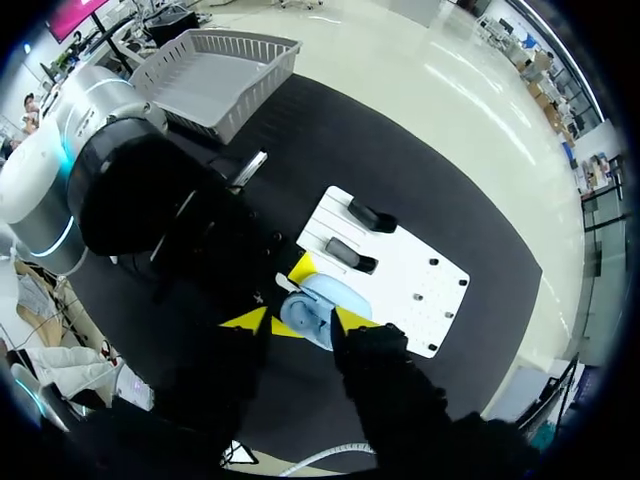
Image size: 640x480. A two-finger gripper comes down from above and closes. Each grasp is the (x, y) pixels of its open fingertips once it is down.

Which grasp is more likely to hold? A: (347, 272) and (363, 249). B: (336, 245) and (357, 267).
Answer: A

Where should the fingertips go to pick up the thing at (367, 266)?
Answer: [[339, 270], [354, 243]]

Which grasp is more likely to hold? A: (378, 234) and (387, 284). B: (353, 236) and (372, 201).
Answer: B

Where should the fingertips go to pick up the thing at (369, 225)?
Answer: [[360, 234], [372, 206]]

